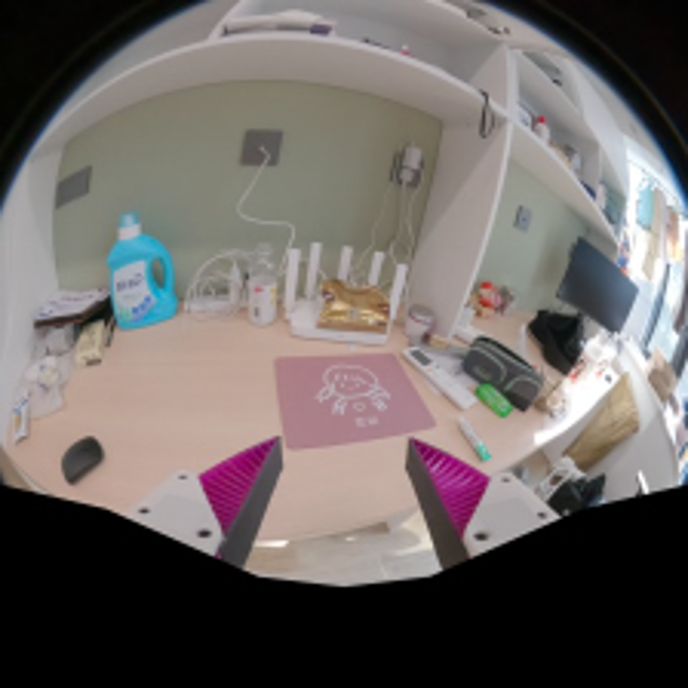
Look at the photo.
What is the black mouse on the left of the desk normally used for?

Controlling a computer's pointer

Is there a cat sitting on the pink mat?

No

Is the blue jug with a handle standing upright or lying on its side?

Standing upright

Find the real distance, not the image one, between the point seen at column 440, row 376 and point column 385, row 523.

Just about 0.761 metres.

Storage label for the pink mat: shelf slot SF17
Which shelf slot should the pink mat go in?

SF17

